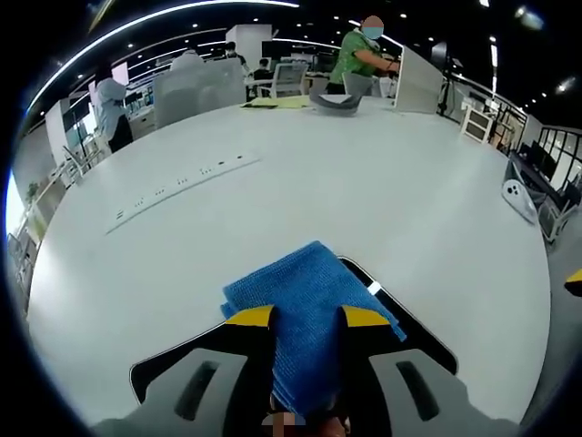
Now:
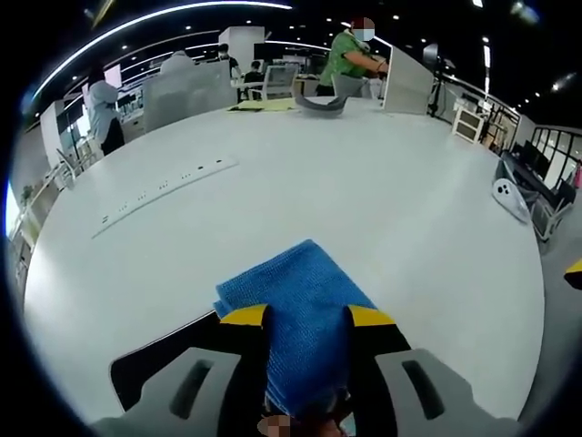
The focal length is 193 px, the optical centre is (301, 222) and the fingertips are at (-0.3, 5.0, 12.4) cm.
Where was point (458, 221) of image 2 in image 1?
[469, 220]
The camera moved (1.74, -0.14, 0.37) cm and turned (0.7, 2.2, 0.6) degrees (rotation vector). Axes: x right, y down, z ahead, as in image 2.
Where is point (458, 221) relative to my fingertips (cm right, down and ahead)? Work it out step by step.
In image 1: (469, 220)
Lens distortion: too large to triangulate
Depth ≈ 21.8 cm
Right of the camera ≈ 23.5 cm
Down from the camera ≈ -0.1 cm
From the fingertips = (right, down, depth) − fingertips = (23.5, -0.1, 21.8) − (-0.3, 5.0, 12.4) = (23.8, -5.1, 9.4) cm
Between the fingers? no
